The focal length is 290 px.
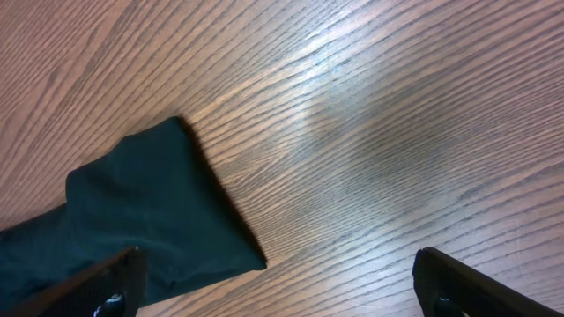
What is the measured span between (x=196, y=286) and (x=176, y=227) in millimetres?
81

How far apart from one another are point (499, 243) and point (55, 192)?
470 millimetres

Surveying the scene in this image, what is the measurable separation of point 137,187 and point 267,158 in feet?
0.45

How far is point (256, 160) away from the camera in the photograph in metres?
0.26

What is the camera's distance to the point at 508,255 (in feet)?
0.74

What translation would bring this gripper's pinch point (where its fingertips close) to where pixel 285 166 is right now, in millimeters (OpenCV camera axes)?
(5, -26, 163)

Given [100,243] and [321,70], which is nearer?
[321,70]

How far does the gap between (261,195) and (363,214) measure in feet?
0.31

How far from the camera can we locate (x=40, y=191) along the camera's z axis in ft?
1.17

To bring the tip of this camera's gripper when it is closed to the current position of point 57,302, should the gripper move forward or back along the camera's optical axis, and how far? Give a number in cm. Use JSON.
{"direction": "back", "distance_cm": 3.6}

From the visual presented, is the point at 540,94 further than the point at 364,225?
No

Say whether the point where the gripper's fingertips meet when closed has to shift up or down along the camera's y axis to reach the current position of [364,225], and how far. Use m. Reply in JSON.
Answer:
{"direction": "down", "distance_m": 0.026}

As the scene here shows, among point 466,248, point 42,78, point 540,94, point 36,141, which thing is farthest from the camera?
point 36,141

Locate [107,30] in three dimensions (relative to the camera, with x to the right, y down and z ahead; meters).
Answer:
(-0.163, -0.120, 0.268)

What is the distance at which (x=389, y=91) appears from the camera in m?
0.22

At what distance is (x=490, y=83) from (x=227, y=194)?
0.23m

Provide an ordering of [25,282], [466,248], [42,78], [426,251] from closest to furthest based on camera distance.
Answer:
[426,251], [466,248], [42,78], [25,282]

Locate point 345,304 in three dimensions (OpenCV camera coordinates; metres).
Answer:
(0.065, 0.145, 0.280)

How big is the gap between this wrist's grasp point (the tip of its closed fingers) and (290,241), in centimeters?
18.9

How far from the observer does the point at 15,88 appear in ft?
1.05

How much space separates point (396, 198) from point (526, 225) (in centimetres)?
9.6

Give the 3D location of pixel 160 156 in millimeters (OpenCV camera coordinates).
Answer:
(-113, -1, 271)

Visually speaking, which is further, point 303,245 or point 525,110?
point 303,245

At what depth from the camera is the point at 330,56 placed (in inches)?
8.72

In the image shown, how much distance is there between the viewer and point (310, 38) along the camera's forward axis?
0.727ft

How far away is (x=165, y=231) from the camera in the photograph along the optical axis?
28.7 cm

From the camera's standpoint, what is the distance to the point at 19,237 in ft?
1.20
